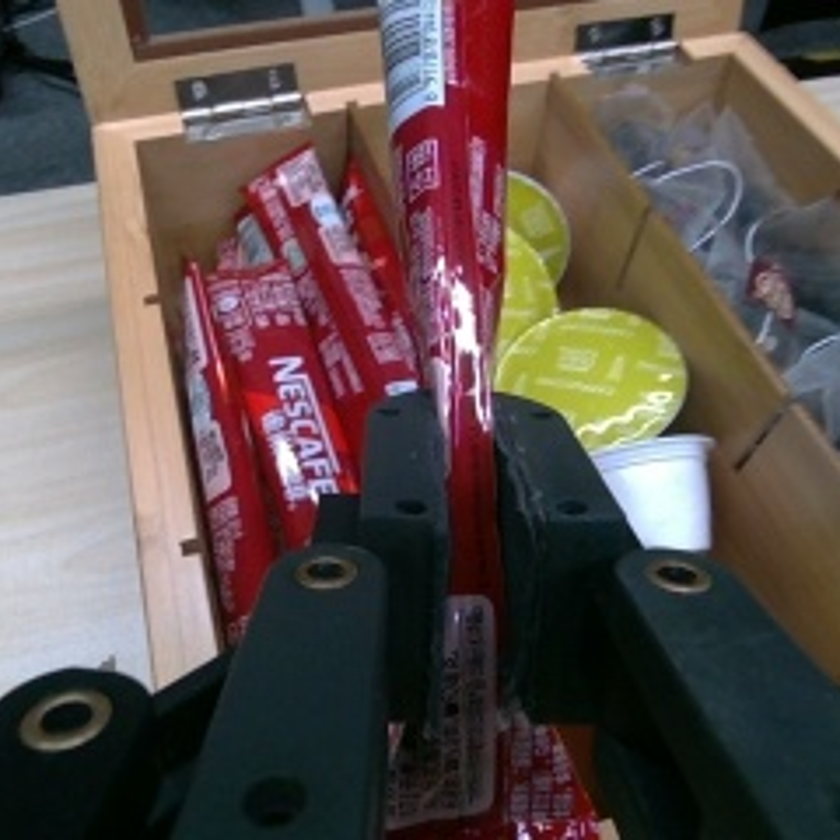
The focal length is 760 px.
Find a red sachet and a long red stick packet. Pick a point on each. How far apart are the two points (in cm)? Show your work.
Red sachet: at (299, 439), depth ≈ 17.5 cm
Long red stick packet: at (239, 523), depth ≈ 16.3 cm
Difference in the image plane ≈ 2.1 cm
Depth difference = 17.5 − 16.3 = 1.2 cm
Total distance = √(difference in the image plane² + depth difference²) = √(2.1² + 1.2²) = 2.4 cm
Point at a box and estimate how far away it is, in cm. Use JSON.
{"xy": [831, 568], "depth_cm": 17.4}
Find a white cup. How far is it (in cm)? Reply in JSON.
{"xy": [656, 477], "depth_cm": 18.8}
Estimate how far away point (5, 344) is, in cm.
27.3
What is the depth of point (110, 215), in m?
0.207
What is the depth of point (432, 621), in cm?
7.9
